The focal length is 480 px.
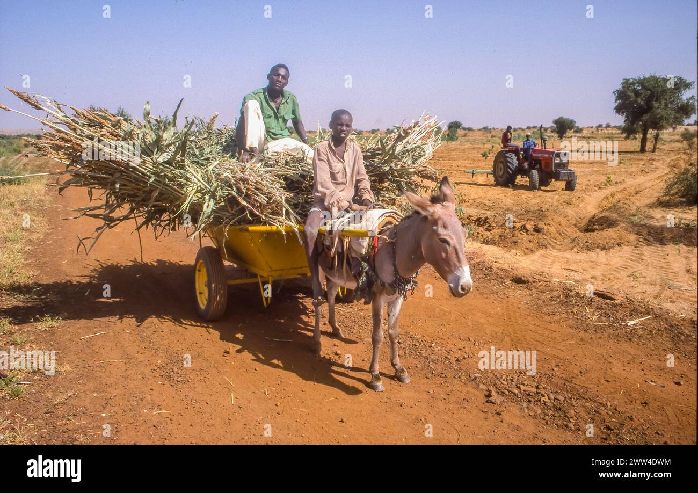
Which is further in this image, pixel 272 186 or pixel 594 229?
pixel 594 229

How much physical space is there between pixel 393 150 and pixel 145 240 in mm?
6681

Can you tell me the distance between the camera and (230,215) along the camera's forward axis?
533cm

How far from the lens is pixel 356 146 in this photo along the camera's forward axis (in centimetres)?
526

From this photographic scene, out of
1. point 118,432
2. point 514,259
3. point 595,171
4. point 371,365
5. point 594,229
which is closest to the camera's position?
point 118,432

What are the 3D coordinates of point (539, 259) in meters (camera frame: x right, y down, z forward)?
(3.51, 0.23, 8.86)

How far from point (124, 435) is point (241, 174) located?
2694 mm

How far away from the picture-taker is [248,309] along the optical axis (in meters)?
6.69

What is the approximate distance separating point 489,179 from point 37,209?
15415mm

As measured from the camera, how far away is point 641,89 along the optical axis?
30641 mm

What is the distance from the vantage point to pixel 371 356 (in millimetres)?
5402

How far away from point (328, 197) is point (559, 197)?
38.3 feet

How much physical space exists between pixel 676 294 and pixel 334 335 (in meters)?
4.83

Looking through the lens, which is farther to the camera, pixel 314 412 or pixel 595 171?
pixel 595 171

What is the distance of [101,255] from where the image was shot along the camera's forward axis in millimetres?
8836

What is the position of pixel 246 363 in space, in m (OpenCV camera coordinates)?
(-1.08, 1.23, 5.08)

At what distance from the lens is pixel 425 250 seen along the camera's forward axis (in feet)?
12.8

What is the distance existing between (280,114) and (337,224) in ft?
9.65

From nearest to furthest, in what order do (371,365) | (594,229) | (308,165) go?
(371,365), (308,165), (594,229)

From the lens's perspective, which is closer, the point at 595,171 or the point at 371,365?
the point at 371,365

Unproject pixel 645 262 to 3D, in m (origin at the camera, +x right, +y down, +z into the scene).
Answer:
(4.97, 0.27, 8.07)

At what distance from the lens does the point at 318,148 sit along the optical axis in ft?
16.6

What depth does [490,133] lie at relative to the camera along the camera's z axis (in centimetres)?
5519
